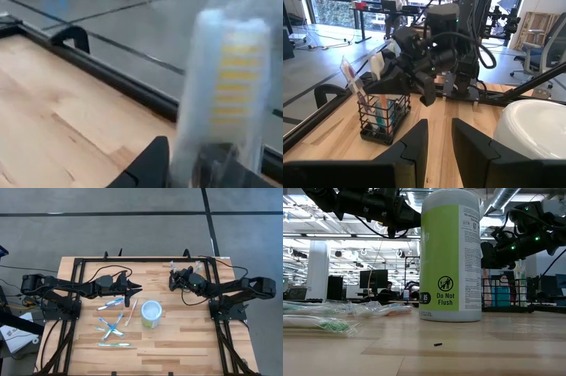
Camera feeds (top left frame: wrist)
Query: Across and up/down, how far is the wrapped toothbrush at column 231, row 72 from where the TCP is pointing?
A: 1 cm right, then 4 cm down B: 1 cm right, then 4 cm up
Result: B: 1 cm right, then 4 cm up
